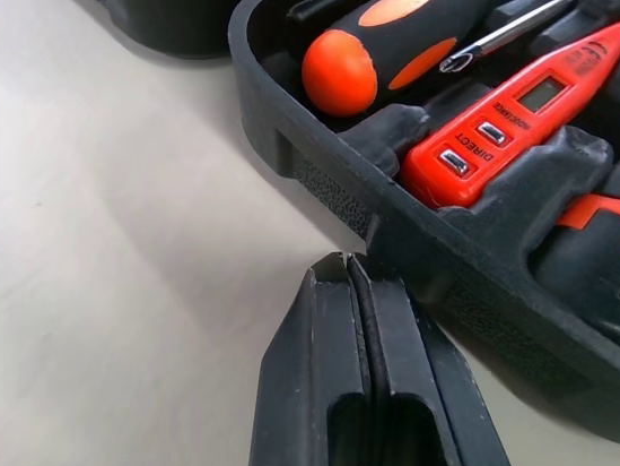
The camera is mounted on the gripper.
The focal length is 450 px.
### Need to know the nearer one: the slim orange tester screwdriver seen at (514, 106) or the point at (439, 363). Use a full sentence.
The slim orange tester screwdriver seen at (514, 106) and the point at (439, 363) differ in depth, and the closer of them is the point at (439, 363).

### Depth reading at the point at (507, 274)? Use cm. Use a full sentence.
In camera coordinates, the point at (507, 274) has a depth of 7.4 cm.

### Which is closer to the camera if you compare the point at (234, 154) and the point at (418, 310)? Use a full sentence.
Between the point at (234, 154) and the point at (418, 310), the one more in the foreground is the point at (418, 310).

### So how far away from us is the point at (317, 329) in this picture? Use cm. Use a full sentence.
The depth of the point at (317, 329) is 7.0 cm.

### distance from camera to the point at (425, 18)? Use cm. Use a full sentence.
From the lens, the point at (425, 18) is about 11.9 cm away.

### Check whether the distance from the camera to the point at (555, 135) exceeds 20 cm. Yes or no?
no

### how far between the point at (418, 310) and the slim orange tester screwdriver seen at (514, 106)
Use cm. Use a full sentence.
The slim orange tester screwdriver seen at (514, 106) lies at a distance from the point at (418, 310) of about 5.8 cm.

